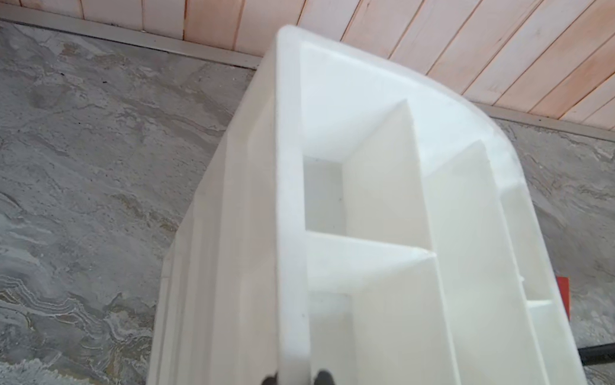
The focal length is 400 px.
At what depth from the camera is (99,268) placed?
34.7 cm

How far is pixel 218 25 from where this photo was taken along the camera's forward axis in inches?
19.00

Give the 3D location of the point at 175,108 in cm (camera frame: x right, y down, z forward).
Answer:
(-14.6, -8.7, 43.2)

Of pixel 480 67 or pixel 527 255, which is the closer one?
pixel 527 255

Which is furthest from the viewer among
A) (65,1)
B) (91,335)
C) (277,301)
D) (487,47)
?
(487,47)

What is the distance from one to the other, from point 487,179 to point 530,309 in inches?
2.40

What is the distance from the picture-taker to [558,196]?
1.855 feet

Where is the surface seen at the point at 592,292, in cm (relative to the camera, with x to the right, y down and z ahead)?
(35.5, 11.5, 51.4)

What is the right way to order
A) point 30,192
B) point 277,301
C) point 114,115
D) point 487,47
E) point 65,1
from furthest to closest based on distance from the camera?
point 487,47 → point 65,1 → point 114,115 → point 30,192 → point 277,301

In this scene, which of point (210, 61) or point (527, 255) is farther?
point (210, 61)

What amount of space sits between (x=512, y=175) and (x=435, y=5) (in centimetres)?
33.6

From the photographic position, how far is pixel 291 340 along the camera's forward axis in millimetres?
92

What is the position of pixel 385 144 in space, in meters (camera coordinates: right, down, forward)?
(0.040, -0.024, 0.204)

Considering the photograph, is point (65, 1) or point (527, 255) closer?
point (527, 255)

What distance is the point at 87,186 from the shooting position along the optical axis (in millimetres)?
370

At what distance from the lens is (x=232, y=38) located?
50.1 centimetres

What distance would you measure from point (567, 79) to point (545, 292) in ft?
1.714

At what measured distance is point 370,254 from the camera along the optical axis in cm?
16.7

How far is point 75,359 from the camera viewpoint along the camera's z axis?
0.317 meters

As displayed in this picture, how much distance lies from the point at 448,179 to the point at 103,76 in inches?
14.81

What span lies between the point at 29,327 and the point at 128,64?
0.866ft

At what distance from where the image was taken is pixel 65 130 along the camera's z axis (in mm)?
385

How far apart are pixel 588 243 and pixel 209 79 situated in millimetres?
531
